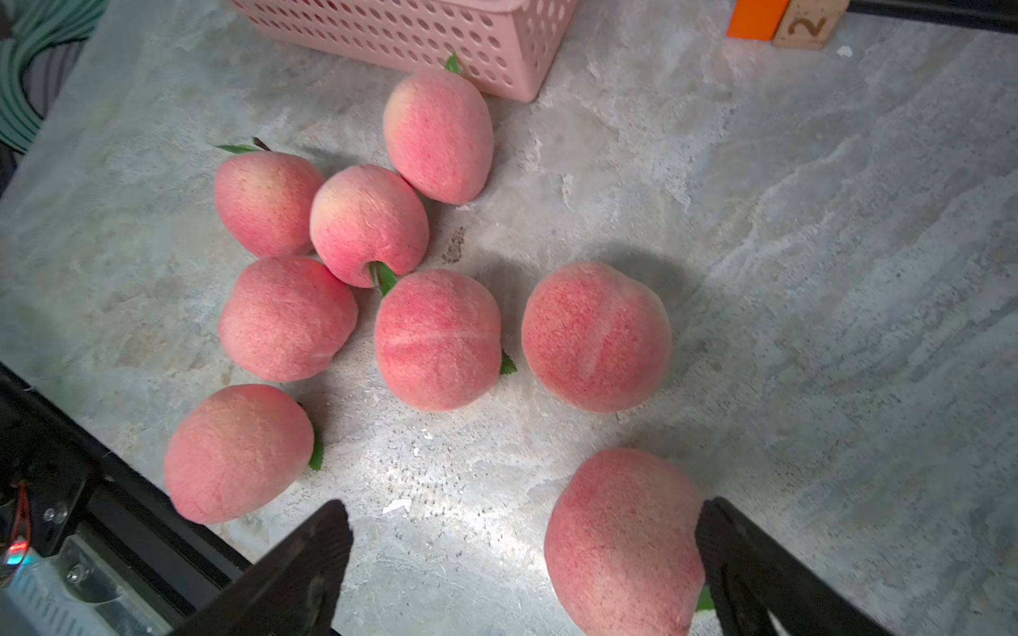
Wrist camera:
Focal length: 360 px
sensor-to-peach at (595, 319) distance:
164 millimeters
the peach at (595, 319) width across:
73 millimeters
